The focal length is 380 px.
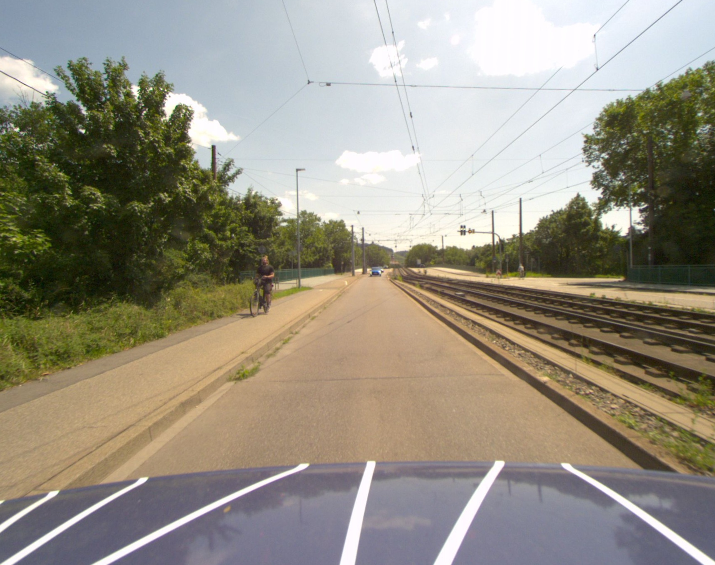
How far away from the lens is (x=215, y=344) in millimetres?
7941

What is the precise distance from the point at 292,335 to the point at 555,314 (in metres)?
7.56

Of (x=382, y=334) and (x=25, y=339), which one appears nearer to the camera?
(x=25, y=339)

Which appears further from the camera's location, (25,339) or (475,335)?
(475,335)

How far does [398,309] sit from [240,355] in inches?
312

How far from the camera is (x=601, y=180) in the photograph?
34.2 metres

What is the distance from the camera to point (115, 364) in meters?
6.40

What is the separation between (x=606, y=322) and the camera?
10468 millimetres

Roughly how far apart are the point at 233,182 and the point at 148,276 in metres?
3.37

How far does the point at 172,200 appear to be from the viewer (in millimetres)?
10544

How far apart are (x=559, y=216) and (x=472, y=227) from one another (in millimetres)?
21792

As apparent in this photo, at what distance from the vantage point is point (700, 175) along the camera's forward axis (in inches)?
963

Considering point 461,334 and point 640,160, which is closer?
point 461,334

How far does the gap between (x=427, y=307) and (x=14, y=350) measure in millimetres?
10939

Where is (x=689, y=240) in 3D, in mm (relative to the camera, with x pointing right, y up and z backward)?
(23585, 2980, -26012)

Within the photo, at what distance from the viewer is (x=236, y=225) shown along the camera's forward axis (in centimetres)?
2943

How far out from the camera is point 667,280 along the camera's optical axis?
25695mm

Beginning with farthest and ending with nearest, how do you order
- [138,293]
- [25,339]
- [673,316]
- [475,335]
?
[673,316] → [138,293] → [475,335] → [25,339]

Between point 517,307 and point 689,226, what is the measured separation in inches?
844

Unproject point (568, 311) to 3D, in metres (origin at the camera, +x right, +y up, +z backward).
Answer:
(7.06, -0.98, -12.50)

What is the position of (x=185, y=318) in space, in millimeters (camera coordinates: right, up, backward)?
(-4265, -874, -9634)

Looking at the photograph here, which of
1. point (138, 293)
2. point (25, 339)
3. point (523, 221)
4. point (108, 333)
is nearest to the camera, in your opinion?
point (25, 339)

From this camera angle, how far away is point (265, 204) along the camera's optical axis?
108 feet
